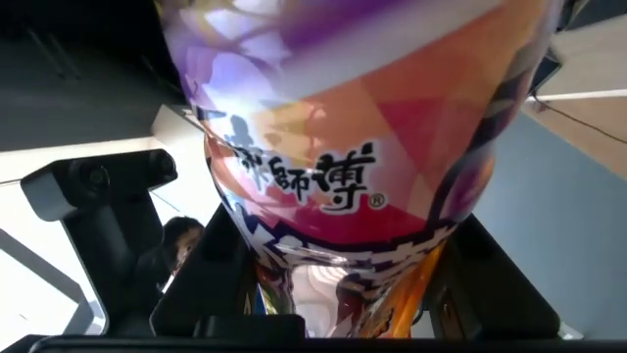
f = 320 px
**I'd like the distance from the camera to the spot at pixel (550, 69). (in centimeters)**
It's about 75 centimeters away.

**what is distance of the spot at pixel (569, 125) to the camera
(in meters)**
Roughly 1.01 meters.

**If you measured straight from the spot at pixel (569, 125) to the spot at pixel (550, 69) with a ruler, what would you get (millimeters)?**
I get 373 millimeters.

